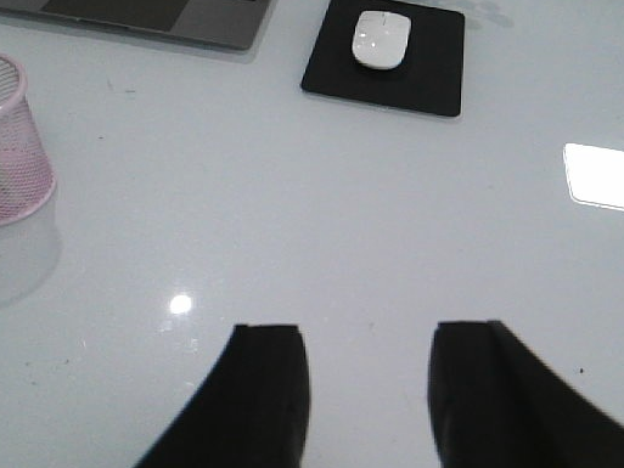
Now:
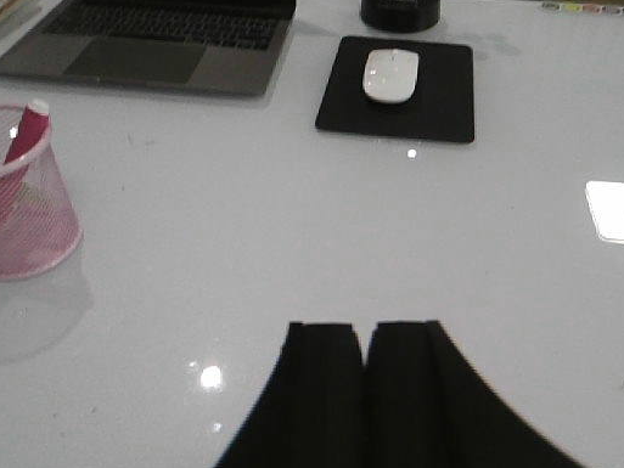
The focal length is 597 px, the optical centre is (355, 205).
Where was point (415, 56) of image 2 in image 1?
[406, 21]
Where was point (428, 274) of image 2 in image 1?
[404, 248]
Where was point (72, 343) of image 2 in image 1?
[44, 296]
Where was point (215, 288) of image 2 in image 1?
[192, 250]
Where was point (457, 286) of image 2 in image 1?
[431, 262]
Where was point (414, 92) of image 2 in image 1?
[403, 59]
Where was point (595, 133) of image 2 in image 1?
[579, 114]
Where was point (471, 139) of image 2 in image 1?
[457, 112]
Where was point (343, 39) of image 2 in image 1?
out of view
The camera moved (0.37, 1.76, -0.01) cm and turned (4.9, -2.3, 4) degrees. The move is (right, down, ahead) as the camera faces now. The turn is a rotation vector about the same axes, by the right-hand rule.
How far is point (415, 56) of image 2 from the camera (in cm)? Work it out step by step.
Same point in image 1: (406, 21)
Lens distortion: small
Without the rotation = (406, 21) rotated by (-4.9, 2.3, -4) degrees = (418, 71)
Parallax in y = 71 − 56 = 15 px
Pixels from centre = 71 − 205 = -134 px
Depth = (focal length × move down − pixels from centre × move ahead) ÷ parallax = (597 × 1.76 − (-134) × (-0.01)) ÷ 15 = (1050.72 − 1.34) ÷ 15 = 1049.38 ÷ 15 = 70.0 cm
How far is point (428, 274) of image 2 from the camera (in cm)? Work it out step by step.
Same point in image 1: (404, 248)
Lens distortion: small
Without the rotation = (404, 248) rotated by (-4.9, 2.3, -4) degrees = (434, 296)
Parallax in y = 296 − 274 = 22 px
Pixels from centre = 296 − 205 = 91 px
Depth = (focal length × move down − pixels from centre × move ahead) ÷ parallax = (597 × 1.76 − 91 × (-0.01)) ÷ 22 = (1050.72 − (-0.91)) ÷ 22 = 1051.63 ÷ 22 = 47.8 cm
